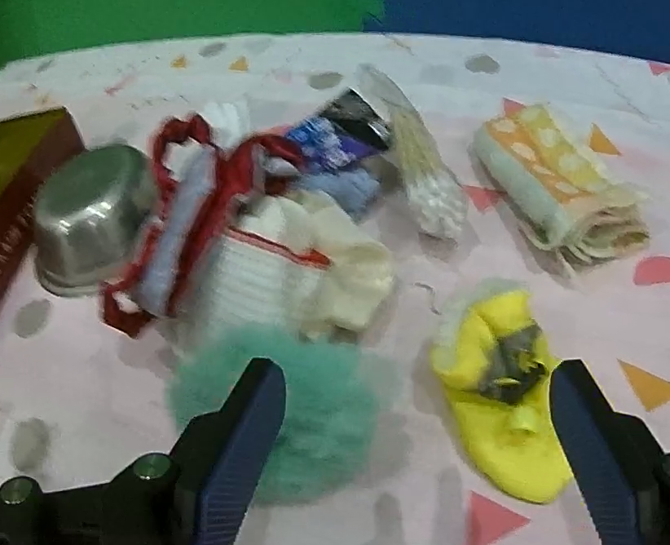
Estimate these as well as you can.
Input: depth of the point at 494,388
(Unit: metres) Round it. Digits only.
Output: 0.18
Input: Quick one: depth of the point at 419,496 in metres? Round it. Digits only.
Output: 0.19
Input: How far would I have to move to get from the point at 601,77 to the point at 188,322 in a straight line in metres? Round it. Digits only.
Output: 0.39
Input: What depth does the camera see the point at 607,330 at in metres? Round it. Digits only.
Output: 0.22
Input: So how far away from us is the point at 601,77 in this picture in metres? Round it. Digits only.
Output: 0.37
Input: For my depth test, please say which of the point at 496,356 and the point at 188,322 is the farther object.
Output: point at 188,322
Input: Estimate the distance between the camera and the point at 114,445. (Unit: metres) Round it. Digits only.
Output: 0.22
